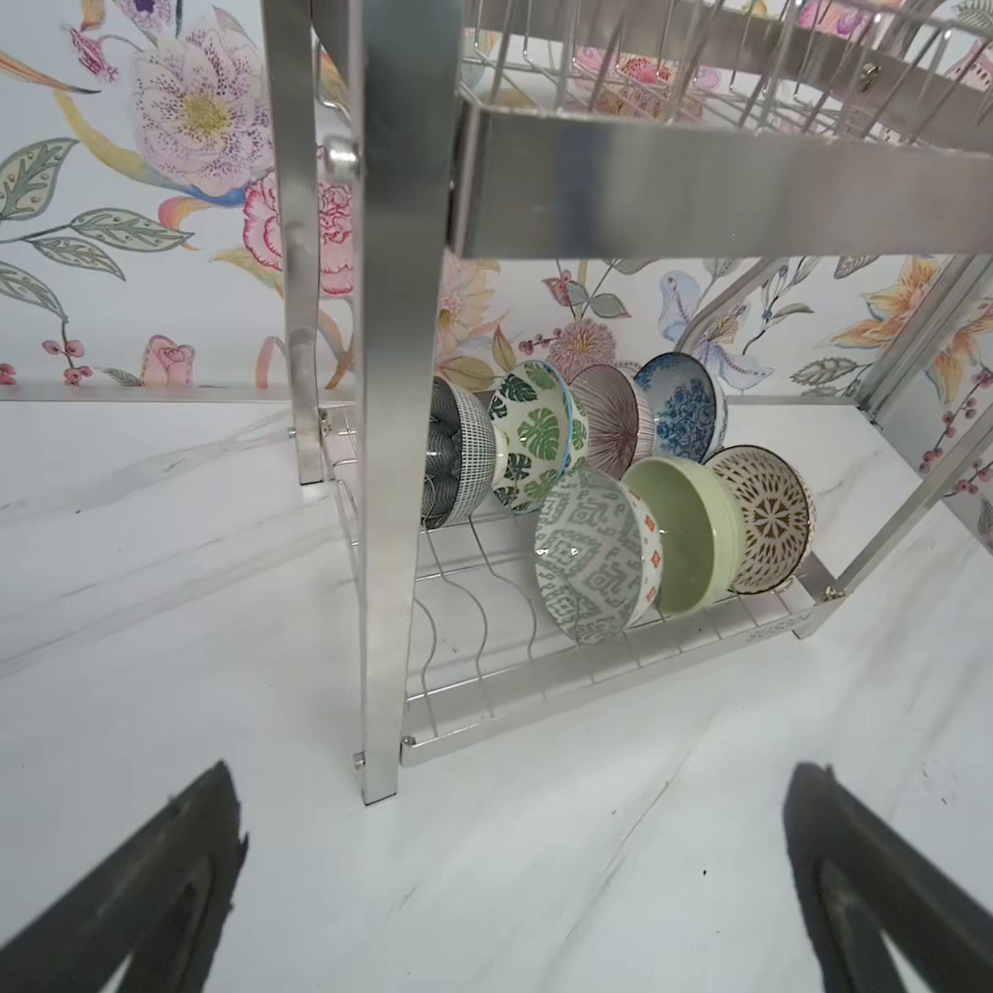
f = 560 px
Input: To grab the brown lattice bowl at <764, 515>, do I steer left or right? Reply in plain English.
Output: My answer: right.
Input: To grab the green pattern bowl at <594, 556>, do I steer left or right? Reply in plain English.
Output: My answer: right.
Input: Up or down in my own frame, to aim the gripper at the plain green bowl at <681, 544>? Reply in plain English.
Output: In the gripper's frame, the vertical direction toward the plain green bowl at <681, 544> is down.
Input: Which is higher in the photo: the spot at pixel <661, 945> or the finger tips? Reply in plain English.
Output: In the photo, the finger tips appear higher than the spot at pixel <661, 945>.
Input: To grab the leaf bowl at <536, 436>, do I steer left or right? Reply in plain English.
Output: My answer: right.
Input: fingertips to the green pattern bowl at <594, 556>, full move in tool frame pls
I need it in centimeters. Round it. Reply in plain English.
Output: Move the gripper 7 centimetres to the right, 16 centimetres down and 32 centimetres forward.
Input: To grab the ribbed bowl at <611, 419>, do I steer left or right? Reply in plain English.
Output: My answer: right.
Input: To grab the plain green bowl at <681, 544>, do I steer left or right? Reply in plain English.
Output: My answer: right.
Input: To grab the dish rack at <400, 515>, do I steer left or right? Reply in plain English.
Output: My answer: left.
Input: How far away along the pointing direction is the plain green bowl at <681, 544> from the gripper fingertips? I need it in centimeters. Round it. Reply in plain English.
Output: About 28 centimetres, forward only.
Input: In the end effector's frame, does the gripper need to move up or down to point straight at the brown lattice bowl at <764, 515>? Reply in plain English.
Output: Move down.
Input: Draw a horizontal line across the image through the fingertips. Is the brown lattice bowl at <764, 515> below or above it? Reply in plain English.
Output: The brown lattice bowl at <764, 515> appears above the fingertips in the image.
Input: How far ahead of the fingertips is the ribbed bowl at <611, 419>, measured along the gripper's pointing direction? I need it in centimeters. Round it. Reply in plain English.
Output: About 42 centimetres.
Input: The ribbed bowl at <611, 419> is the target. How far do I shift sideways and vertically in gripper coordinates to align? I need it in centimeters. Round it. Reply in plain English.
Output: The in-plane displacement from the gripper axis to the ribbed bowl at <611, 419> amounts to 9 centimetres to the right and 9 centimetres down.
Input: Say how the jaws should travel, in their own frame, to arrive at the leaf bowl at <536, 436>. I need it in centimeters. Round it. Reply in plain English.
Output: Using the gripper's own axes, the move from the fingertips to the leaf bowl at <536, 436> is 3 centimetres to the right, 11 centimetres down and 43 centimetres forward.
